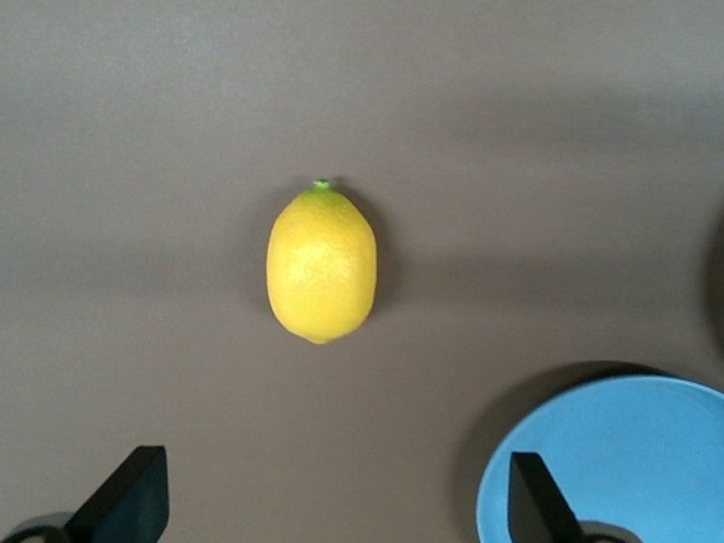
- the lemon at (322, 267) distance from lens: 30.3 cm
- point (274, 222) distance from lens: 35.9 cm
- point (150, 385) distance from lens: 39.9 cm
- point (371, 509) distance from lens: 41.7 cm
- point (198, 521) distance from lens: 43.0 cm
- point (564, 359) distance from lens: 37.3 cm
